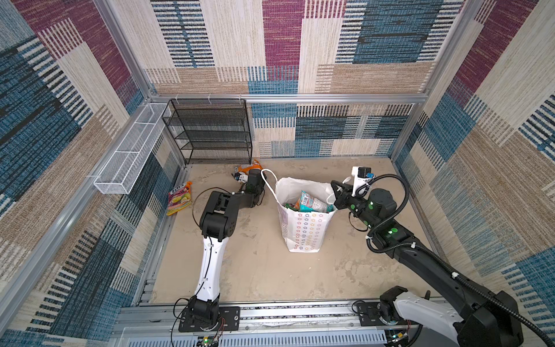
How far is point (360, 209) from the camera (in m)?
0.659
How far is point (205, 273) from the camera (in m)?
0.642
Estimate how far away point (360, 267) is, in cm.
86.3
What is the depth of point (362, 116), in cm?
109.8
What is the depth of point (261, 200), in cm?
100.7
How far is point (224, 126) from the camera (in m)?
1.117
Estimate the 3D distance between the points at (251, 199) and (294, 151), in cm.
51.0
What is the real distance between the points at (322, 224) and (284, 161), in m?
0.569
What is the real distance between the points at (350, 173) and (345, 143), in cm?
60.1
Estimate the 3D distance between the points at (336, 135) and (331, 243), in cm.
57.3
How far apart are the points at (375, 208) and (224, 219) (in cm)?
41.7
